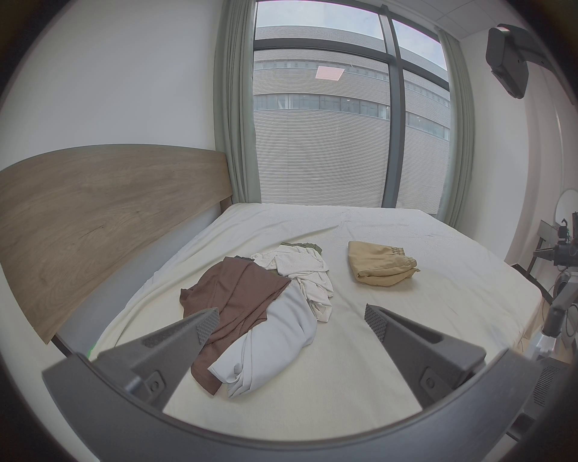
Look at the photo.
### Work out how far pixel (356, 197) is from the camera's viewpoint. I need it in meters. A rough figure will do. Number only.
1.53

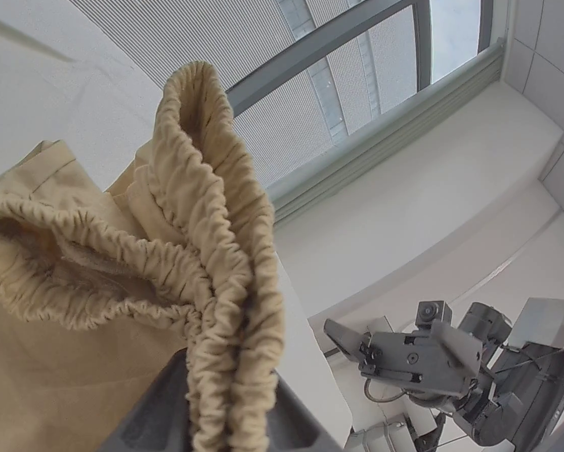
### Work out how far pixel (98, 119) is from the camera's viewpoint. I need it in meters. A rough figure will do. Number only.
0.37

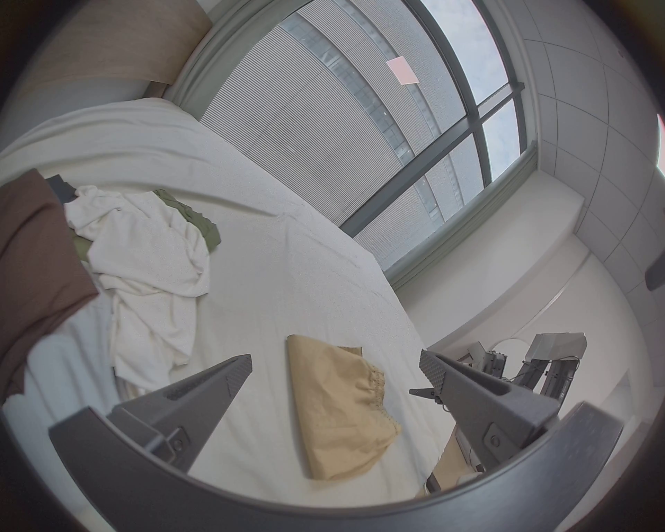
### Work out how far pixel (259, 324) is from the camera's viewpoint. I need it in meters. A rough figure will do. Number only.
0.30

